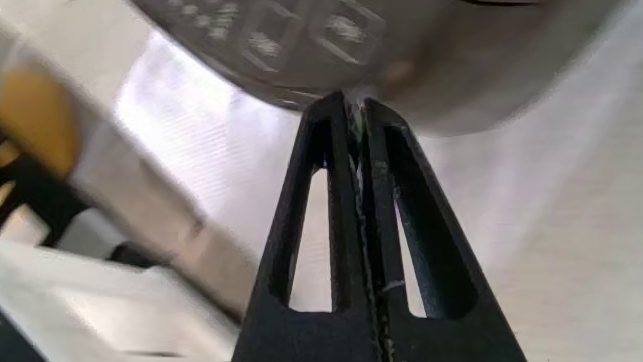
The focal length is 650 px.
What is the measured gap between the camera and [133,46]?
1.793ft

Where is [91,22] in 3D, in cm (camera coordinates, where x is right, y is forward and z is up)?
(-20.6, 57.0, 14.2)

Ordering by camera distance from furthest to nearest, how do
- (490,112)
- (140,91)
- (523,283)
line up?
(140,91)
(523,283)
(490,112)

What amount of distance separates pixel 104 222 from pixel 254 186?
0.150 meters

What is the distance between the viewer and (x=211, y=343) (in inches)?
17.39

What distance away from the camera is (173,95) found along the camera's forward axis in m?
0.527

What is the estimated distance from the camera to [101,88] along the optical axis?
570 millimetres

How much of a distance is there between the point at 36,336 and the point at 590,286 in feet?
0.977

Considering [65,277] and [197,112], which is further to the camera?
[197,112]

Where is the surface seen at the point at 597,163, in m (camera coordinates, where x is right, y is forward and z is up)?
(0.159, 0.382, 0.011)

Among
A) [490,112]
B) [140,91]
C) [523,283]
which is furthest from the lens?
[140,91]

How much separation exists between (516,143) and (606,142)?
49 millimetres

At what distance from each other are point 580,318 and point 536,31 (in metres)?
0.210

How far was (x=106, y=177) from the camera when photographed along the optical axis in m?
0.572

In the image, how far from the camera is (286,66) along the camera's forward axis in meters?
0.247

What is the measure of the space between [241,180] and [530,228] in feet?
0.695

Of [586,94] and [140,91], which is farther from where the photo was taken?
[140,91]

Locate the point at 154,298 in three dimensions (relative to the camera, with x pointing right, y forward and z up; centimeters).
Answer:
(-11.3, 44.1, -7.9)

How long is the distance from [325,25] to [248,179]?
26.7 cm

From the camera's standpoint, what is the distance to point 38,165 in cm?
59.7

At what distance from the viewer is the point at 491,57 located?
9.40 inches

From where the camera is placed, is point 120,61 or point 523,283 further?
point 120,61

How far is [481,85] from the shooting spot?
257 mm
